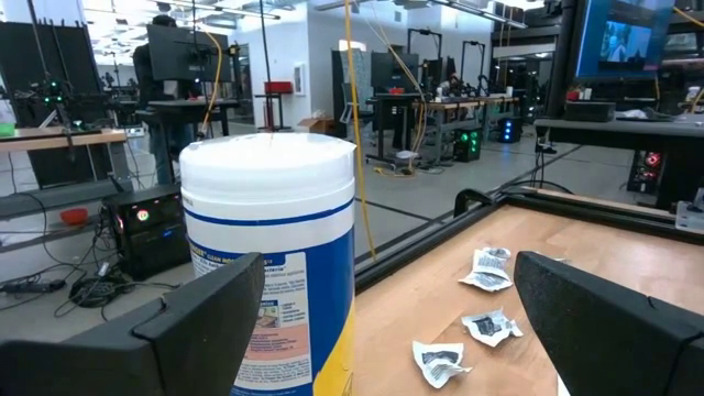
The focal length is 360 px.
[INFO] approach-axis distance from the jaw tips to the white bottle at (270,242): 69 mm
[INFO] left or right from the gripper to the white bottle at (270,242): left
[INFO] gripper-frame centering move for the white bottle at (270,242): 54 mm left; 27 mm down
